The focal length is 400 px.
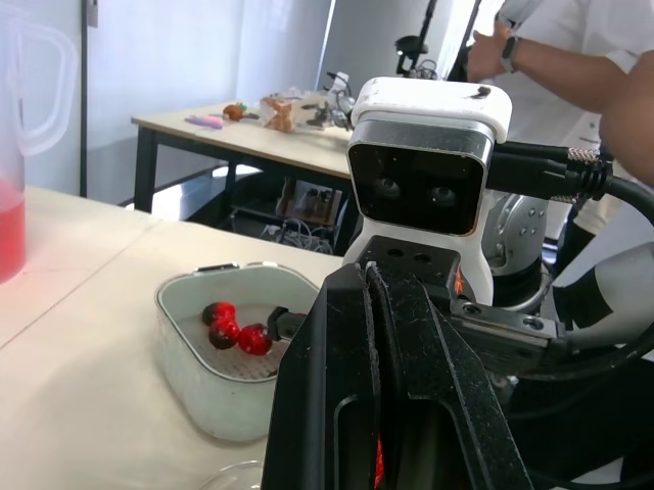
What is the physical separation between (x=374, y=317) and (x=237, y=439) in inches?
10.75

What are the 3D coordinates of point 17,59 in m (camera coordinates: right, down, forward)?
(-0.307, -0.185, 0.391)

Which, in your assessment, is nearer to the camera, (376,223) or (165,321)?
(376,223)

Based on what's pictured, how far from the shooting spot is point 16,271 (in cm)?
43.9

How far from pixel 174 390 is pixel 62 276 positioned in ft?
0.73

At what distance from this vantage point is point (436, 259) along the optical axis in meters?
0.14

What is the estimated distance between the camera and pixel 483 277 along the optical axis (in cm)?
15.2

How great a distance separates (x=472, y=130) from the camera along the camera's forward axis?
110 millimetres

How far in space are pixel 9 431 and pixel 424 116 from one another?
33.9 cm

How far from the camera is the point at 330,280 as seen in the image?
0.08 m

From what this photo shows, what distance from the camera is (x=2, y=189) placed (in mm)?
400

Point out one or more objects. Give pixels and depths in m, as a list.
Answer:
- white colander [204,392]: 0.282 m
- person [573,51]: 0.743 m

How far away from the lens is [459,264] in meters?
0.14

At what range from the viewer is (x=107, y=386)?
0.33m

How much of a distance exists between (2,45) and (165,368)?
336 millimetres

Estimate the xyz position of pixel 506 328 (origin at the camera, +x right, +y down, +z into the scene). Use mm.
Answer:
(54, 25, 121)

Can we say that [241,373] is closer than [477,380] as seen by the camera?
No

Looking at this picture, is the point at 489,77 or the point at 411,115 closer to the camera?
the point at 411,115
